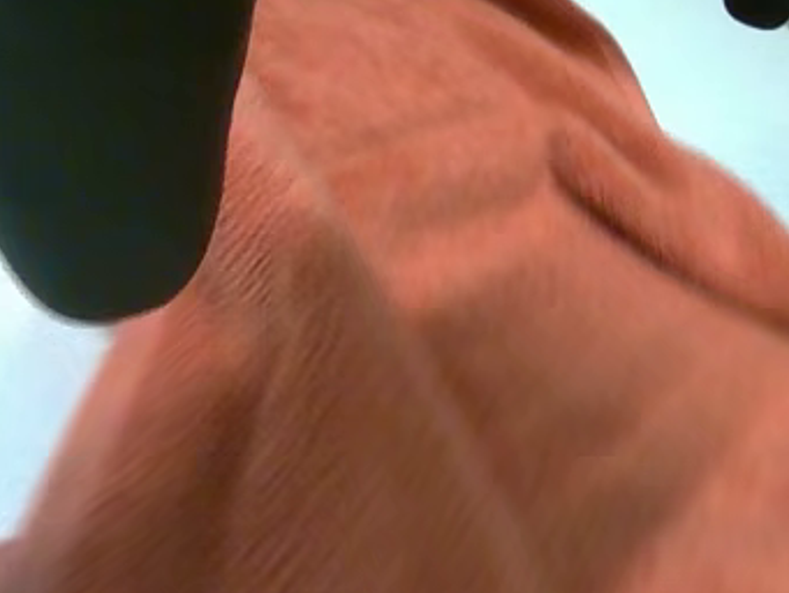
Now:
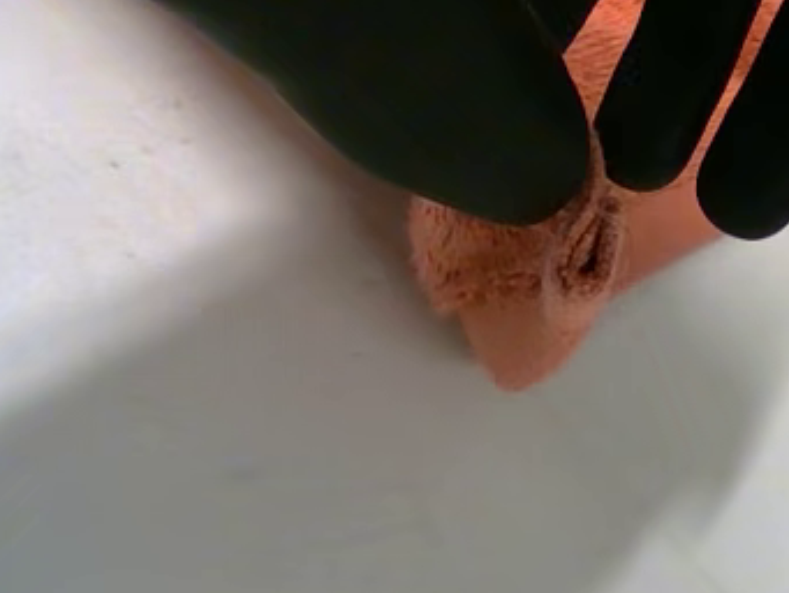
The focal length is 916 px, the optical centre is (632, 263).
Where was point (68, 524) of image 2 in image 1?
out of view
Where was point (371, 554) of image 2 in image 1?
out of view
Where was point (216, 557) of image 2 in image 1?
out of view
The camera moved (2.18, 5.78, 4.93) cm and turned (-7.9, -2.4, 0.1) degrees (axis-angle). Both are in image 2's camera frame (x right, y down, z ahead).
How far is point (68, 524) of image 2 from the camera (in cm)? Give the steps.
In image 1: out of view, so can't triangulate
Depth by eye ≈ 12.0 cm
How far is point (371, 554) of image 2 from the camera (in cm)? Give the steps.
In image 1: out of view, so can't triangulate
Depth by eye ≈ 13.6 cm
